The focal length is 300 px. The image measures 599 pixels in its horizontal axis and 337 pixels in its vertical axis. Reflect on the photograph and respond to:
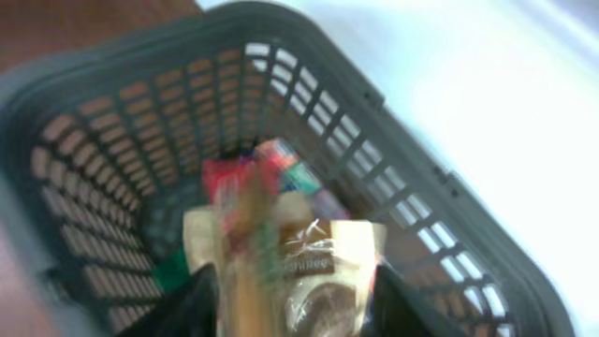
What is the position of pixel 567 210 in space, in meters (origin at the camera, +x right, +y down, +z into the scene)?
(0.293, 0.046, 0.326)

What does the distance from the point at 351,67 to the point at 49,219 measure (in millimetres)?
288

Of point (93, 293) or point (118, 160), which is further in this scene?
point (118, 160)

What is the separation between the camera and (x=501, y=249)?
26.2 centimetres

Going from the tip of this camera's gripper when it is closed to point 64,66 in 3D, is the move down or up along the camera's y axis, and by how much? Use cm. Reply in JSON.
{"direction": "up", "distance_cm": 11.5}

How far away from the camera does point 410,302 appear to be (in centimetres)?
6.8

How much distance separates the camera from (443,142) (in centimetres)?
39.6

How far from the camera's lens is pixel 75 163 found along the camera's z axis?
0.936ft

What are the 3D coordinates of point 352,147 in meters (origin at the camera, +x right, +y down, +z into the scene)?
(0.063, -0.023, 0.343)

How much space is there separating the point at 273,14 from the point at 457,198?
0.26 metres

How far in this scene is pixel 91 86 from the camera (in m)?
0.26

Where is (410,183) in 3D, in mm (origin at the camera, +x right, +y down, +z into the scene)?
(113, 15, 301)

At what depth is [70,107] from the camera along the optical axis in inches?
10.03

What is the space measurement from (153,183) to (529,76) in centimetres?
45.5

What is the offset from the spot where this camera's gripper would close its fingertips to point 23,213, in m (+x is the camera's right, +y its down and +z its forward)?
(-0.173, -0.006, 0.096)

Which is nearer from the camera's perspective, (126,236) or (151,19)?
(126,236)

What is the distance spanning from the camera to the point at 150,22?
63.5 centimetres

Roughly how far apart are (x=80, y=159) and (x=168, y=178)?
0.489 feet

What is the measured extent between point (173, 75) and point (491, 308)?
0.38m

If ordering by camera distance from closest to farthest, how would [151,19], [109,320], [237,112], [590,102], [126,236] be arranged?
[109,320]
[590,102]
[126,236]
[237,112]
[151,19]

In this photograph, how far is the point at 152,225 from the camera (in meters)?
0.43

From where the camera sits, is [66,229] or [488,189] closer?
[66,229]

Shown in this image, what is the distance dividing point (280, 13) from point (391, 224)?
0.865ft

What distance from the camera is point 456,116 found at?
36.4 cm

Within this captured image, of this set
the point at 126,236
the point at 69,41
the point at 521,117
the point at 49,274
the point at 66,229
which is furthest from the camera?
the point at 69,41

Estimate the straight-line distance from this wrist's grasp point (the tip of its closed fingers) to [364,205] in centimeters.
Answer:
29.0

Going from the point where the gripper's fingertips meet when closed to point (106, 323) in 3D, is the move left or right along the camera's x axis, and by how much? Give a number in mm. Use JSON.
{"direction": "left", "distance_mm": 125}
